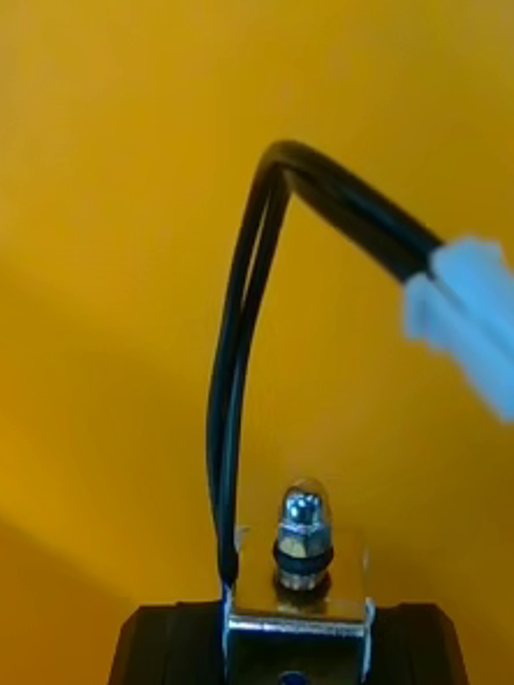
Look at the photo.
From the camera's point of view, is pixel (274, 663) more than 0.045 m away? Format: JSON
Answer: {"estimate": true}
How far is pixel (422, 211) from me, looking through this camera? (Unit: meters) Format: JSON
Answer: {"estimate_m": 0.171}
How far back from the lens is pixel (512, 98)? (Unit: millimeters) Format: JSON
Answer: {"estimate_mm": 158}
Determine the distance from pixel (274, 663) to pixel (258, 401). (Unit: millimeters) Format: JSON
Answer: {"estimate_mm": 100}
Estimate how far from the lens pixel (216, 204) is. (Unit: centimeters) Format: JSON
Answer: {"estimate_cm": 17.4}
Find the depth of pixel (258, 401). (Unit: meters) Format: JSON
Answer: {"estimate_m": 0.194}
